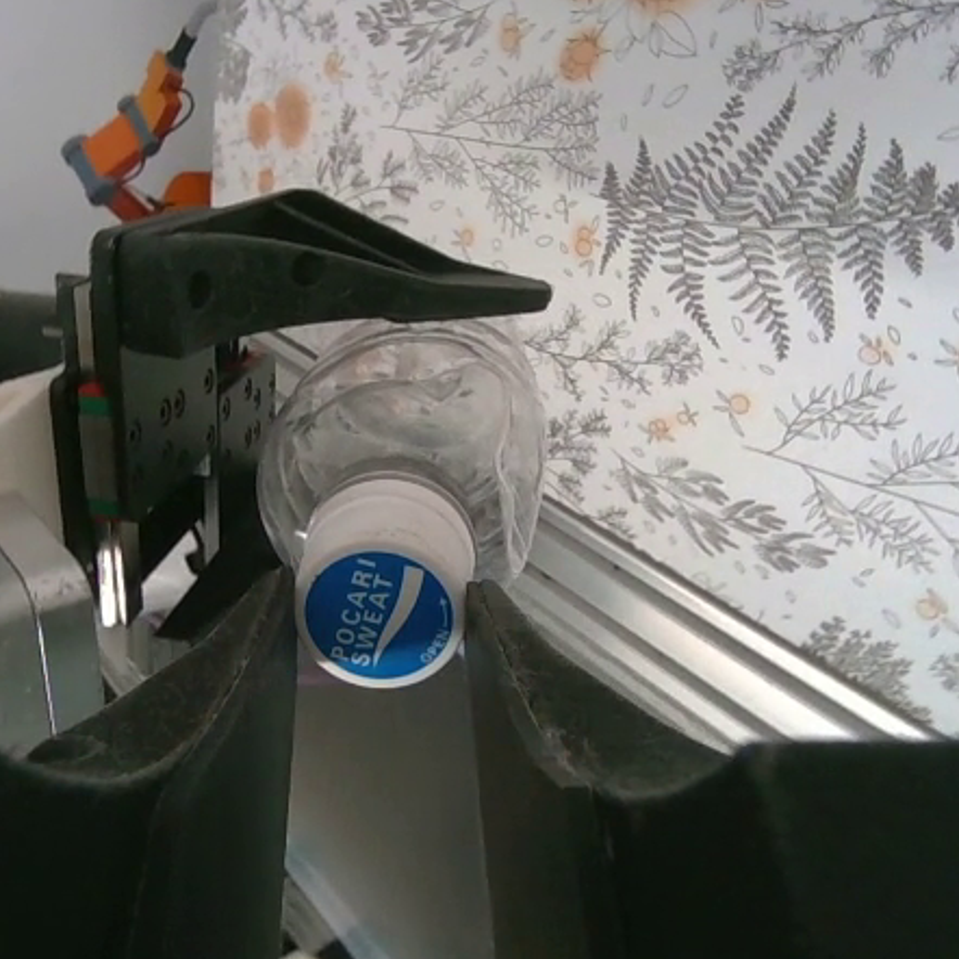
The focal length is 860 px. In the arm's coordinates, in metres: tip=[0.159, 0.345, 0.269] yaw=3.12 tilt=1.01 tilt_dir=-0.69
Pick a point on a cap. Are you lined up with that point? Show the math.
Cap: at (378, 623)
Where the gripper would land if it went straight down: (950, 397)
Error right in the image: about 0.010 m (measured in the arm's xy plane; from this camera angle, the point appears left of the landing spot)
Error up in the image: about 0.001 m
Image right, in the arm's axes = (cos(yaw), sin(yaw)) = (cos(3.12), sin(3.12)) = (-1.000, 0.022)
Image up, in the arm's axes = (-sin(yaw), cos(yaw)) = (-0.022, -1.000)
Move = error right * image right + error up * image up = 0.010 * (-1.000, 0.022) + 0.001 * (-0.022, -1.000) = (-0.010, -0.001) m
Target = tip + move = (0.159, 0.345) + (-0.010, -0.001) = (0.149, 0.344) m
Distance to move = sqrt((-0.010)^2 + (-0.001)^2) = 0.010 m
Lined up (within 0.02 m)? 0.010 < 0.02, so yes
